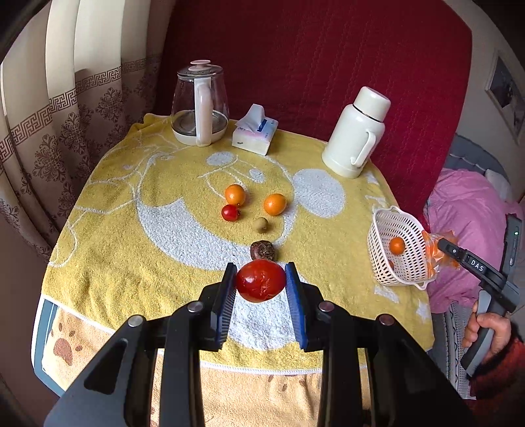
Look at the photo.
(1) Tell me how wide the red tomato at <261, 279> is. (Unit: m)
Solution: 0.029 m
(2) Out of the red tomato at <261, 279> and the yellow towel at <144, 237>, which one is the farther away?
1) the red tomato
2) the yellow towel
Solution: 2
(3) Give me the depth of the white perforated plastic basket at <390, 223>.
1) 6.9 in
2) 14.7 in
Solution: 2
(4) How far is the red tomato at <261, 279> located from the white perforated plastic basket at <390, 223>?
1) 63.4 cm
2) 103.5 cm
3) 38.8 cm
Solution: 3
